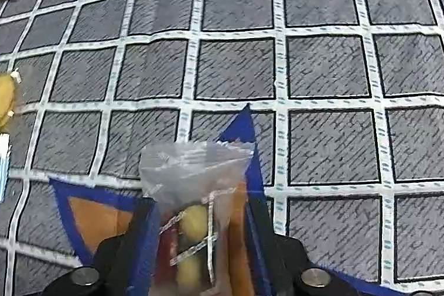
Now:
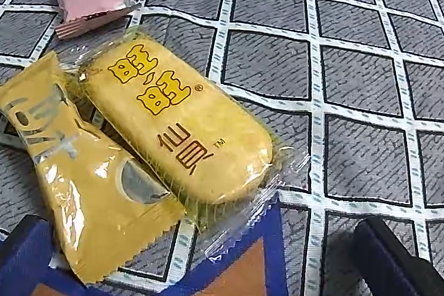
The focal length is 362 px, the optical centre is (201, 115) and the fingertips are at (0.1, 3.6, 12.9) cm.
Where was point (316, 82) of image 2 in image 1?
[277, 13]
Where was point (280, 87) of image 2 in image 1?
[248, 21]
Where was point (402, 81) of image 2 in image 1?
out of view
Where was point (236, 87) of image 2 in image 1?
[212, 32]
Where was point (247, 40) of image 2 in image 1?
out of view
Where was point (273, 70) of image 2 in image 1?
[243, 8]
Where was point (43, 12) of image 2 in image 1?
[64, 9]
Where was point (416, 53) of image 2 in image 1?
out of view
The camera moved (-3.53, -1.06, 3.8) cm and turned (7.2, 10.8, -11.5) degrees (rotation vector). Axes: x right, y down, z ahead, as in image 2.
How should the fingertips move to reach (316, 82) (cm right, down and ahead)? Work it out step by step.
Match in image 1: (277, 13)
Lens distortion: small
With the camera's turn undone = (277, 13) rotated by (-7.2, -10.8, 11.5) degrees = (220, 72)
Parallax in x = 220 - 316 = -96 px
Pixels from centre = 220 - 201 = 19 px
Depth = (focal length · move right - pixels from centre · move ahead) / parallax = (362 · (-3.53) - 19 · 3.8) / (-96) = (-1277.86 - 72.2) / (-96) = -1350.06 / (-96) = 14.1 cm
Right of the camera = (x - centre x) · depth / focal length = (316 - 201) · 14.1 / 362 = 4.5 cm
Down from the camera = (y - centre y) · depth / focal length = (82 - 115) · 14.1 / 362 = -1.3 cm
Offset = (right, down, depth) - fingertips = (4.5, -1.3, 14.1) - (0.1, 3.6, 12.9) = (4.4, -4.9, 1.2) cm
Between the fingers? no
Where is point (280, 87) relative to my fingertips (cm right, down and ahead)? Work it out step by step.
Match in image 1: (248, 21)
Lens distortion: small
With the camera's turn undone = (248, 21) rotated by (-7.2, -10.8, 11.5) degrees = (192, 73)
Parallax in x = 192 - 280 = -88 px
Pixels from centre = 192 - 201 = -9 px
Depth = (focal length · move right - pixels from centre · move ahead) / parallax = (362 · (-3.53) - (-9) · 3.8) / (-88) = (-1277.86 - (-34.2)) / (-88) = -1243.66 / (-88) = 14.1 cm
Right of the camera = (x - centre x) · depth / focal length = (280 - 201) · 14.1 / 362 = 3.1 cm
Down from the camera = (y - centre y) · depth / focal length = (87 - 115) · 14.1 / 362 = -1.1 cm
Offset = (right, down, depth) - fingertips = (3.1, -1.1, 14.1) - (0.1, 3.6, 12.9) = (3.0, -4.7, 1.2) cm
Between the fingers? no
